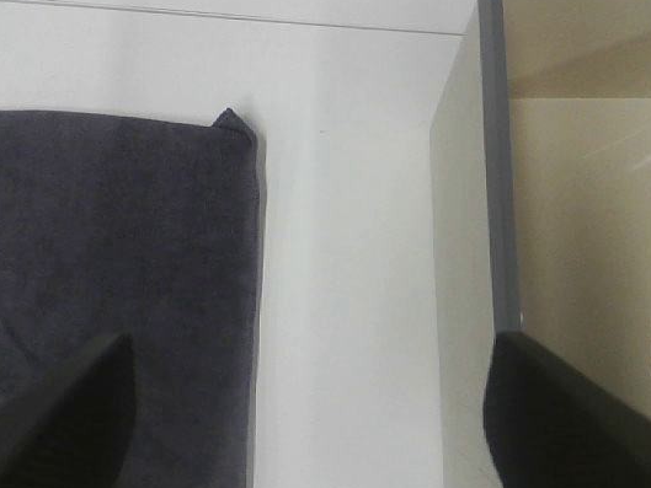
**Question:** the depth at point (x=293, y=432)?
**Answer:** Approx. 0.407 meters.

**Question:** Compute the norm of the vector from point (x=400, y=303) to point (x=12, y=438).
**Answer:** Approx. 0.353 meters.

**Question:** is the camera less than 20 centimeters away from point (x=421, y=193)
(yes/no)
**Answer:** No.

